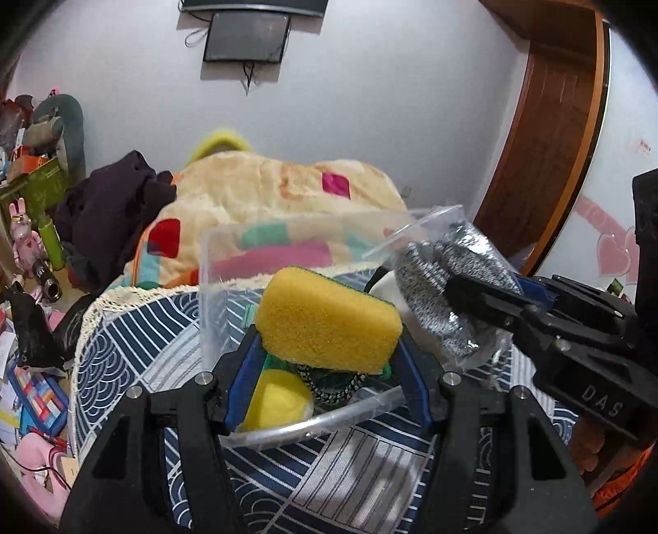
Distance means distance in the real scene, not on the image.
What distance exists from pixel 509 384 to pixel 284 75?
1.487 meters

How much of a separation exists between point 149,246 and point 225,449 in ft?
1.505

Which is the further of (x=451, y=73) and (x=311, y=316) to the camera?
(x=451, y=73)

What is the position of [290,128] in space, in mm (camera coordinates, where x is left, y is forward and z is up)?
(223, 1272, 780)

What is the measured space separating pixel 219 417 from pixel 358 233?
215 millimetres

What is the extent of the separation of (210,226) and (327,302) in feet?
1.537

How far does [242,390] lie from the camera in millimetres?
78

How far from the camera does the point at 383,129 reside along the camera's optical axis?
4.702ft

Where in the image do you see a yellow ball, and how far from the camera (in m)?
(276,401), 0.123 m

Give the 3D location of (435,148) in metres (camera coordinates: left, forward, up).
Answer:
(-0.790, 1.627, 0.874)

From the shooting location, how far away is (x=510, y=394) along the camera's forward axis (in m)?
0.061

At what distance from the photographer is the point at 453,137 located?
160.0 centimetres

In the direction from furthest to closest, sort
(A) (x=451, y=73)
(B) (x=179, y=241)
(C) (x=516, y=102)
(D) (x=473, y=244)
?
(C) (x=516, y=102) → (A) (x=451, y=73) → (B) (x=179, y=241) → (D) (x=473, y=244)

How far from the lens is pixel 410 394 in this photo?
82mm

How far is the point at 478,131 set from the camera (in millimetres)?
1607

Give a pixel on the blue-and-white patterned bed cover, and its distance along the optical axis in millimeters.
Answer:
(136,370), 154 millimeters

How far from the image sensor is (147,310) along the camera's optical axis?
200mm

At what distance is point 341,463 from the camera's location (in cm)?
13.3

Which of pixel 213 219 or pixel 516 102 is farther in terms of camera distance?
pixel 516 102

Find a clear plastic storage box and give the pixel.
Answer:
[210, 288]
